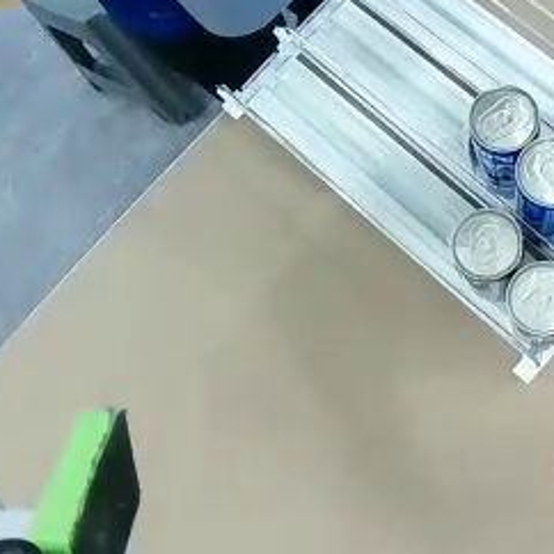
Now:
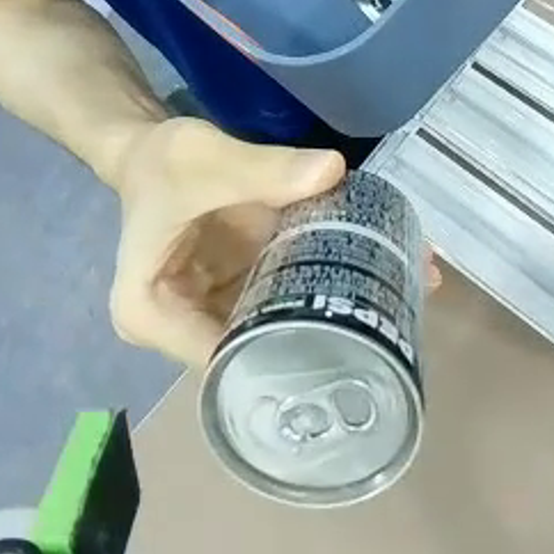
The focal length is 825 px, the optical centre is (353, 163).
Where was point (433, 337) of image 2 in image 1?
[296, 241]
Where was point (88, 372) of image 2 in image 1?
[1, 289]
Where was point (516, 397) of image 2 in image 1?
[367, 298]
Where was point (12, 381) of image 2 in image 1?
out of view
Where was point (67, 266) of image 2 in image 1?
out of view
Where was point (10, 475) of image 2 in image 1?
out of view
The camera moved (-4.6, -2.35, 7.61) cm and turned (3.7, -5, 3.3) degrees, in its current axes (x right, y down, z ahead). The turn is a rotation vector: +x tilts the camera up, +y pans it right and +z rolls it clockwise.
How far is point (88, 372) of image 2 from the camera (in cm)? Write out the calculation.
In image 1: (1, 289)
Lens distortion: too large to triangulate
Depth by eye ≈ 174.0 cm
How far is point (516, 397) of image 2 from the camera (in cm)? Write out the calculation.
In image 1: (367, 298)
Lens distortion: too large to triangulate
Depth by eye ≈ 61.8 cm
